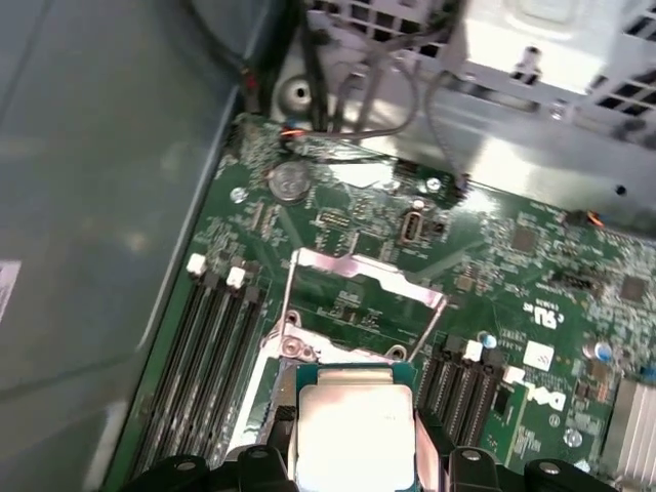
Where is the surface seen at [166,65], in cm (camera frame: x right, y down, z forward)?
(-5.8, -6.8, 14.7)

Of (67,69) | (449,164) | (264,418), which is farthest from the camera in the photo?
(449,164)

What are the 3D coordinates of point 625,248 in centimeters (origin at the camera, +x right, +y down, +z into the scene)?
(15.1, -0.2, 20.3)

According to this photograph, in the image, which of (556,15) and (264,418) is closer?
(556,15)

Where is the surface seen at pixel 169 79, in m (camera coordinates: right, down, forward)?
(-0.059, -0.065, 0.151)

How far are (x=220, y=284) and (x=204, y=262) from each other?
13 millimetres

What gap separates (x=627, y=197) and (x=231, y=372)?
0.756 ft

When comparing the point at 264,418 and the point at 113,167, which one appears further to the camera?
the point at 264,418

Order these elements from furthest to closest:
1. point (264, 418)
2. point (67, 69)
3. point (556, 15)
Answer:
1. point (264, 418)
2. point (556, 15)
3. point (67, 69)

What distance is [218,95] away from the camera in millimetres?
196

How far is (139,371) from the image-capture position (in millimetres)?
204

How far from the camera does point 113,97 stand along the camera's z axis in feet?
0.41

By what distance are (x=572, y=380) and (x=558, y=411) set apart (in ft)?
0.06

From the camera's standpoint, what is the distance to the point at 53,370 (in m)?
0.14

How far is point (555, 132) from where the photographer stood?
0.22 meters

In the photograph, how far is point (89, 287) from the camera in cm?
14.4

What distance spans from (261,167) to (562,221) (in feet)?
0.51

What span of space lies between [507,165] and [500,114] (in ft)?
0.10

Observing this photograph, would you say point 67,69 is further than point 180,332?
No

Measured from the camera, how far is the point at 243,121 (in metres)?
0.22

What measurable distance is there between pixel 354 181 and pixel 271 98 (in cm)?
7.3

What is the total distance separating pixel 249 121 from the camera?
0.22 meters

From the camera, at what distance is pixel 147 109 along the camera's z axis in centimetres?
14.3
